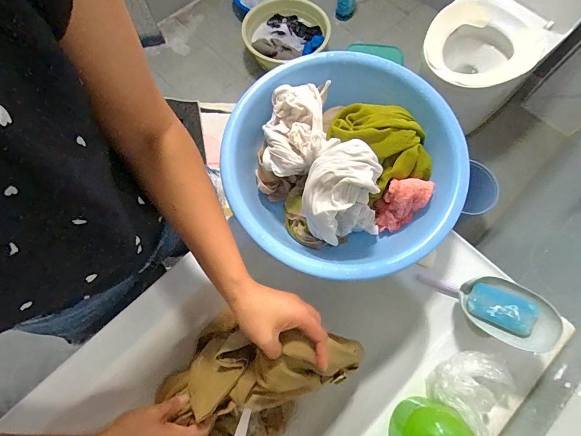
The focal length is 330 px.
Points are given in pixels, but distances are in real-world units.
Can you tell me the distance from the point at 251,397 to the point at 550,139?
148.0cm

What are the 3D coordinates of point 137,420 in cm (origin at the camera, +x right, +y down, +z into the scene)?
(-18.5, 24.4, 40.1)

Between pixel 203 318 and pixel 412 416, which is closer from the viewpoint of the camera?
pixel 412 416

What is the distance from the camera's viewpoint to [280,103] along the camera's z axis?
489 millimetres

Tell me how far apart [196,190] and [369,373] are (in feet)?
1.35

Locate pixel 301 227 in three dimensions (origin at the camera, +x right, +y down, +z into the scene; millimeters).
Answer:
(17, 14, 509)

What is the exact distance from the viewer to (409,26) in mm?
1540

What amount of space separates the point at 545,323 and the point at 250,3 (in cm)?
165.6

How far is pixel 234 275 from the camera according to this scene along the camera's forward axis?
382 mm

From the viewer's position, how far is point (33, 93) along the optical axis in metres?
0.23

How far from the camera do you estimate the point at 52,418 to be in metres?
0.44

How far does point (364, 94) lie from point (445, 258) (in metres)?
0.30

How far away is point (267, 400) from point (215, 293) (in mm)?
171

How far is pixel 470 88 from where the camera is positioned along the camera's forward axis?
3.372 ft

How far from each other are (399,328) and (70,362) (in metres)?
0.48

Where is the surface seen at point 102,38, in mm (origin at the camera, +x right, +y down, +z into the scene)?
(-135, -130, 239)

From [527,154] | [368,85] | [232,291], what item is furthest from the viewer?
[527,154]

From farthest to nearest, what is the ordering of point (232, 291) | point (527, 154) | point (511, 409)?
point (527, 154) > point (511, 409) > point (232, 291)

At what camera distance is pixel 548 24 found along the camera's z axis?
102.9 centimetres

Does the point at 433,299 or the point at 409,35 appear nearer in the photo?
the point at 433,299

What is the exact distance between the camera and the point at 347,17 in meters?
1.54

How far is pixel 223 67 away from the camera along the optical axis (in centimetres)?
156.0

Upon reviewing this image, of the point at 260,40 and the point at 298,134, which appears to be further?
the point at 260,40
